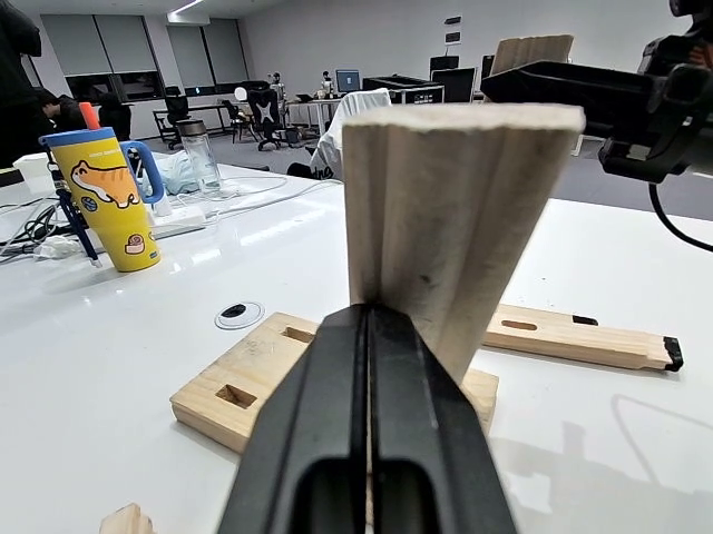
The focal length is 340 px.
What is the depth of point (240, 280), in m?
0.492
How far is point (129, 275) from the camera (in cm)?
54.0
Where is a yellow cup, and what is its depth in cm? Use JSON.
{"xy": [90, 158], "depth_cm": 46.4}
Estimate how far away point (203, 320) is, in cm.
41.0
